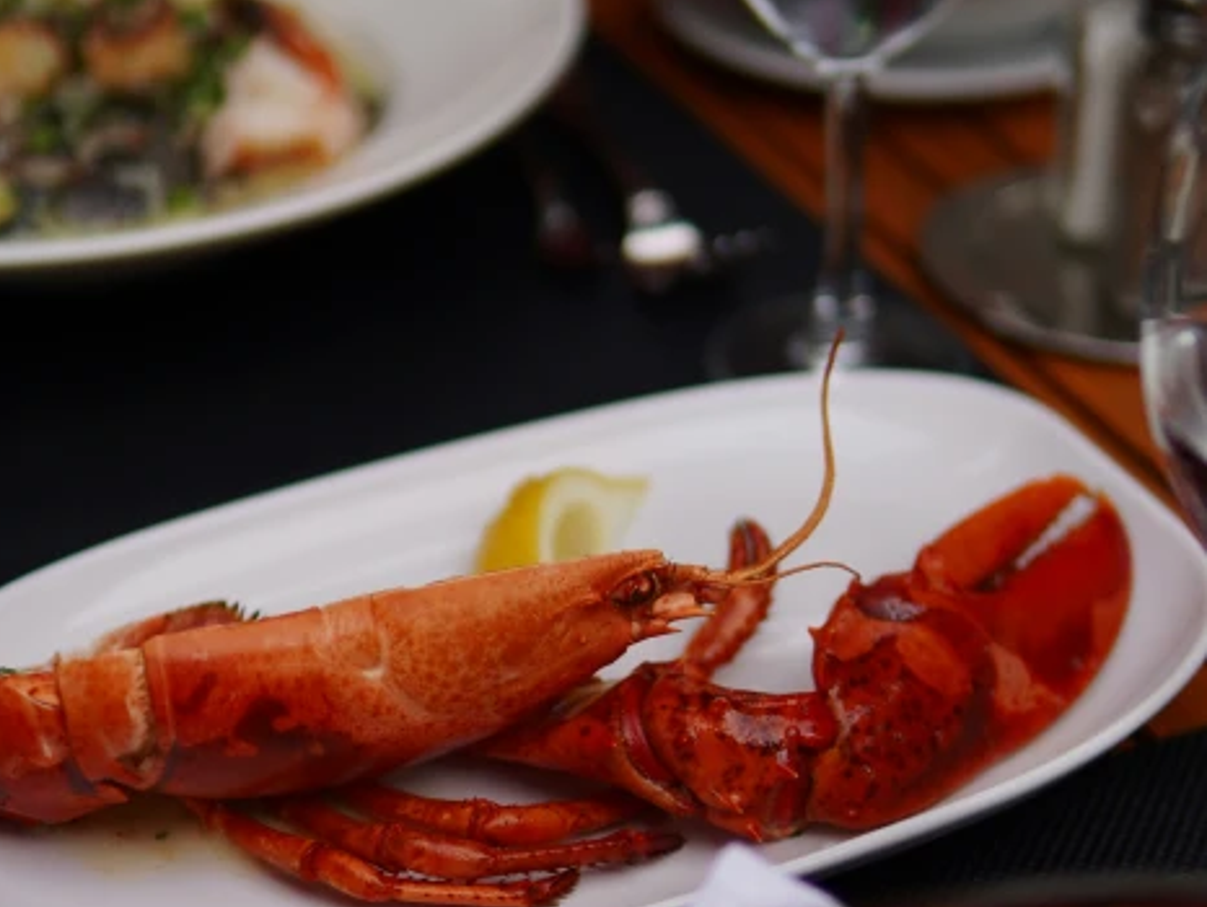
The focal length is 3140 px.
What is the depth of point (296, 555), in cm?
78.0
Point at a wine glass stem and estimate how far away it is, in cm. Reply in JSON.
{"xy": [843, 231], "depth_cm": 88.1}
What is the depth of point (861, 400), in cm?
81.3
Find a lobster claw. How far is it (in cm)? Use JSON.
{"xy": [967, 649], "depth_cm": 72.1}
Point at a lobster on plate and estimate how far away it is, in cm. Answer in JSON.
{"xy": [545, 700], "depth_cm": 73.9}
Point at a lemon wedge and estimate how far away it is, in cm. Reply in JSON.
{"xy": [560, 519], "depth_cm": 78.3}
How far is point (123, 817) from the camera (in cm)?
72.7
